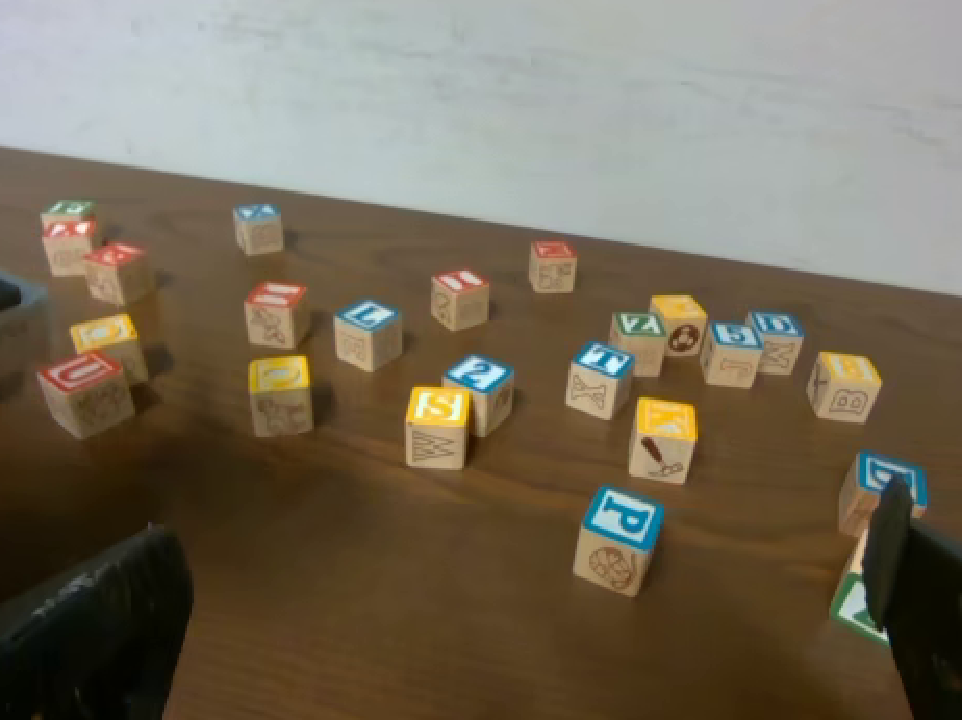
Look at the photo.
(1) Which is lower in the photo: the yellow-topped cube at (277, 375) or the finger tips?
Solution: The finger tips.
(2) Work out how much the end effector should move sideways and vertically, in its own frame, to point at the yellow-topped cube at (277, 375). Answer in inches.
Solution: 5.2 in to the left, 3.6 in down.
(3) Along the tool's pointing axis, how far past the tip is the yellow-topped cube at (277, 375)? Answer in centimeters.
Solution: Approx. 24.2 cm.
